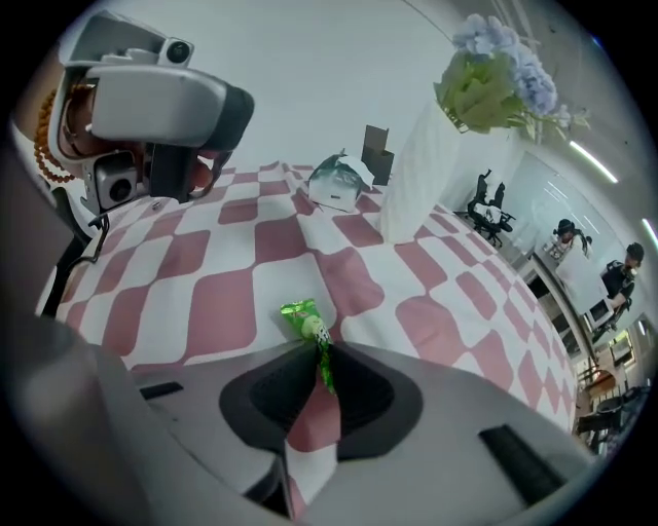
Estimate the real-world distance between the point at [370, 208] and the point at [210, 223]. Report lengths in centimeters. Tell me briefly.
Estimated: 29 cm.
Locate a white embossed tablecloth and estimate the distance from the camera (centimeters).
I can't find the white embossed tablecloth in this picture.
Find a small green wrapped candy. Give the pixel, then the depth in centimeters.
[305, 322], 12 cm
Please tell me the depth of the red-and-white checked tablecloth seen at [217, 299] as seen from the camera. Report lengths in centimeters. Tell me briefly.
Close to 13 cm.
